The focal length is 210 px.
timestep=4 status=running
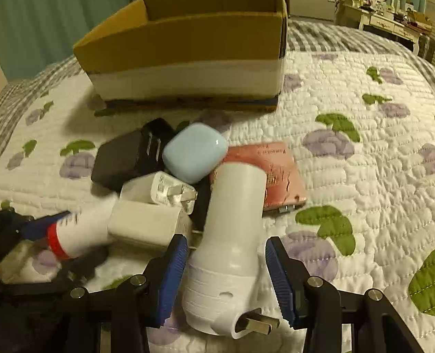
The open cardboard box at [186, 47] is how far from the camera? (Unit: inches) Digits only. 6
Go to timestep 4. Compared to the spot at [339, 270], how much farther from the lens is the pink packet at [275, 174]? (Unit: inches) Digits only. 2
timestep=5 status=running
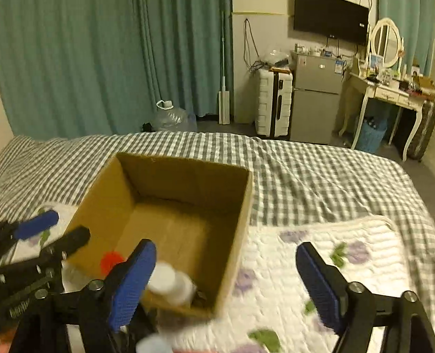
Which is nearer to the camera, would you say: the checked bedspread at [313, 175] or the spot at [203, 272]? spot at [203, 272]
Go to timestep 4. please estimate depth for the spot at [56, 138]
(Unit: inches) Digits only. 9
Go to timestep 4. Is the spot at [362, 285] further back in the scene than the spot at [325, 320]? Yes
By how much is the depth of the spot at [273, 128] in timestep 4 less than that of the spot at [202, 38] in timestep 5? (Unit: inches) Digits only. 61
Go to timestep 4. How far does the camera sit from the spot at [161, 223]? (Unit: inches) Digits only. 5
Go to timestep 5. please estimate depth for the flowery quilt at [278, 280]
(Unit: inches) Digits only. 10
